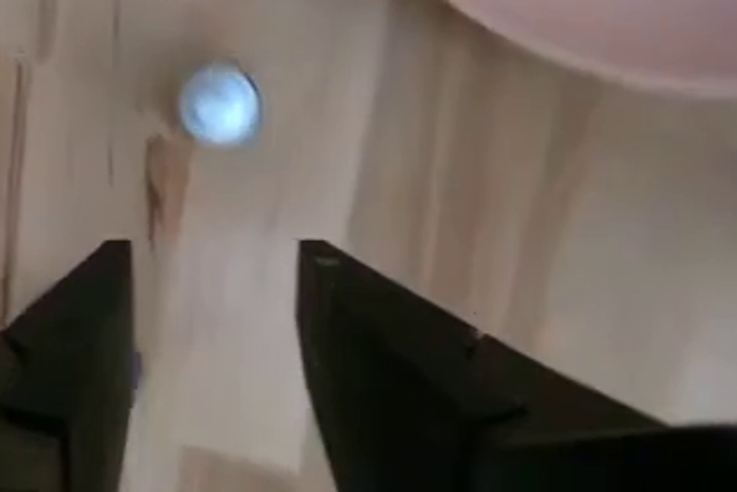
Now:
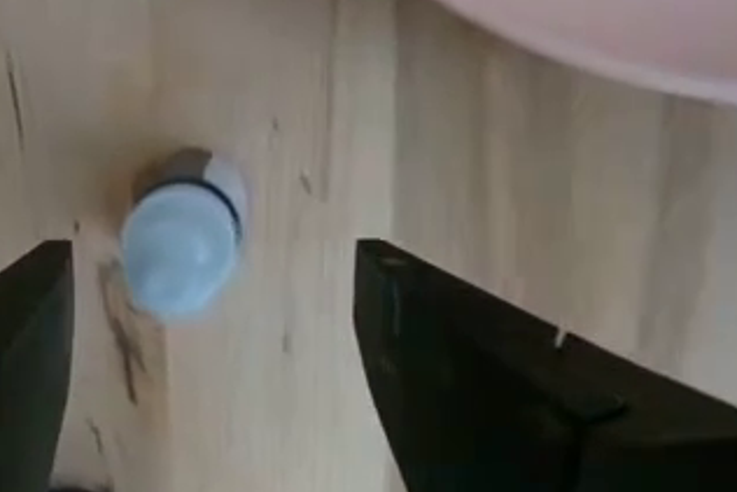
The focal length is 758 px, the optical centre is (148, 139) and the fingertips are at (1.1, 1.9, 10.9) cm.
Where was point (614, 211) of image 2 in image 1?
[518, 157]
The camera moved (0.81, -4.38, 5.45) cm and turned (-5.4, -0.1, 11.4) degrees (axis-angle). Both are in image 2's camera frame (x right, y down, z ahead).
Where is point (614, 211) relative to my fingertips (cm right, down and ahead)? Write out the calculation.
Match in image 1: (518, 157)
Lens distortion: small
Without the rotation = (518, 157) rotated by (5.4, 0.1, -11.4) degrees = (511, 12)
Disparity in y = 12 - 211 = -199 px
Pixels from centre = 12 - 139 = -127 px
Depth = (focal length × move down - pixels from centre × move ahead) / disparity = (758 × (-4.38) - (-127) × 5.45) / (-199) = (-3320.04 - (-692.15)) / (-199) = -2627.89 / (-199) = 13.2 cm
Right of the camera = (x - centre x) × depth / focal length = (614 - 148) × 13.2 / 758 = 8.1 cm
Down from the camera = (y - centre y) × depth / focal length = (211 - 139) × 13.2 / 758 = 1.3 cm
Offset = (right, down, depth) - fingertips = (8.1, 1.3, 13.2) - (1.1, 1.9, 10.9) = (7.0, -0.6, 2.3) cm
Between the fingers? no
